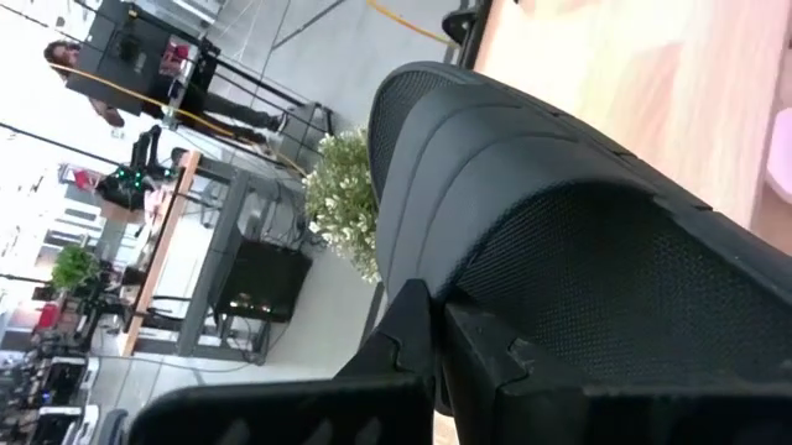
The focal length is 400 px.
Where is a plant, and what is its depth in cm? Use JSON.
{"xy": [339, 192], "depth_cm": 41.0}
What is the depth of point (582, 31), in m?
0.480
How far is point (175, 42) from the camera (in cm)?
257.9
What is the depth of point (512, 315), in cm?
11.8
